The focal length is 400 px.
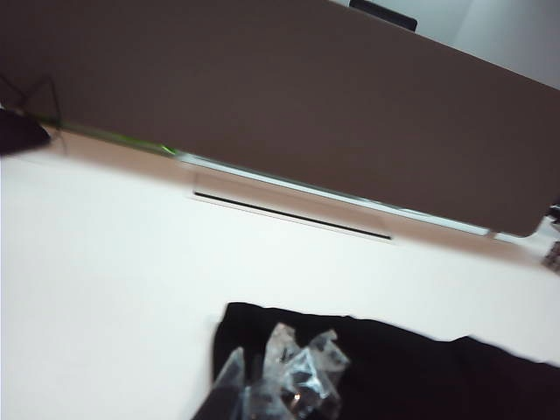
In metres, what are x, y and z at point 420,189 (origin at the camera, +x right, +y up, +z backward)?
(0.287, 0.047, -0.860)

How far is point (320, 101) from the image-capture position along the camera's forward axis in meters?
0.724

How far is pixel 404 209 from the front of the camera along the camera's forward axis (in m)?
0.893

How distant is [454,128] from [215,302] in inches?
23.61

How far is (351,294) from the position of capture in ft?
1.757

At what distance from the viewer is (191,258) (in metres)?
0.492

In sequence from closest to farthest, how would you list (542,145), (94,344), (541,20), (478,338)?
(94,344) < (478,338) < (542,145) < (541,20)

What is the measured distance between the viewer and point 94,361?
0.324 metres

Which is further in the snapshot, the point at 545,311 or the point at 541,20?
the point at 541,20

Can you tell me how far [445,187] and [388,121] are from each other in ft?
0.727

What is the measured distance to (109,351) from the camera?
338 mm

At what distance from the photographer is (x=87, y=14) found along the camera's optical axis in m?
0.603

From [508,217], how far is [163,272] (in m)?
0.826

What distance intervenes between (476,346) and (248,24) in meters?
0.566

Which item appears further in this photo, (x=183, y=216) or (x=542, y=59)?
(x=542, y=59)

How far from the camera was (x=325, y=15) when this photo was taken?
2.114 ft

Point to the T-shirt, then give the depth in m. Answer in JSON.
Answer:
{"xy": [420, 376], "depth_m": 0.415}

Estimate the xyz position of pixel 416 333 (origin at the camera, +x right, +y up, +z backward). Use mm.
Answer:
(152, -144, -469)
